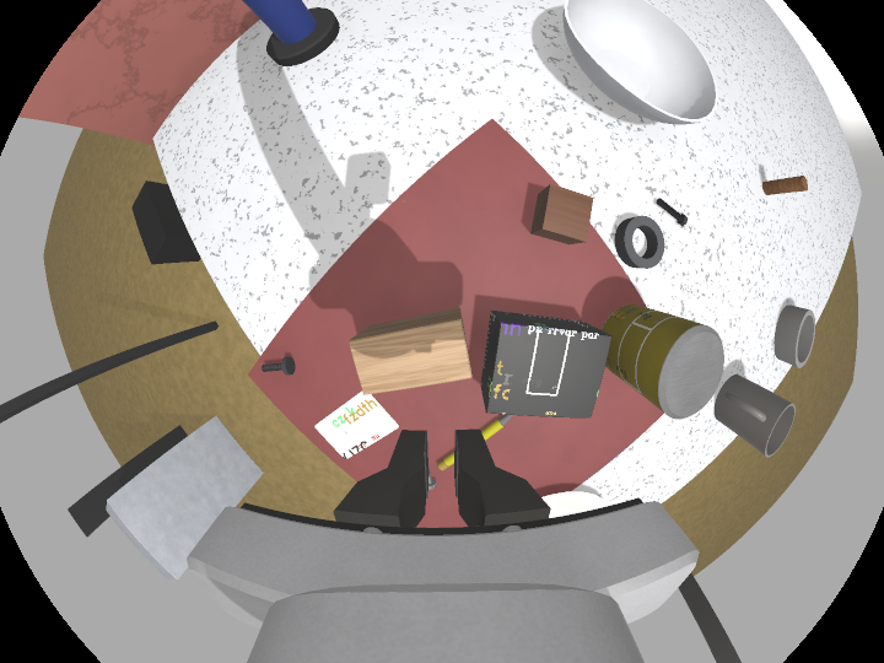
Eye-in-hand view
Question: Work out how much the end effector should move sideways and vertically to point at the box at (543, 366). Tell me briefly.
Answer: 77mm to the right and 3mm up, then it's aligned.

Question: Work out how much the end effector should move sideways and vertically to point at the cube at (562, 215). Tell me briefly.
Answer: 96mm to the right and 119mm up, then it's aligned.

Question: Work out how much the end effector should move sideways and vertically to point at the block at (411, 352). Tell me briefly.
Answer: 21mm to the left and 13mm up, then it's aligned.

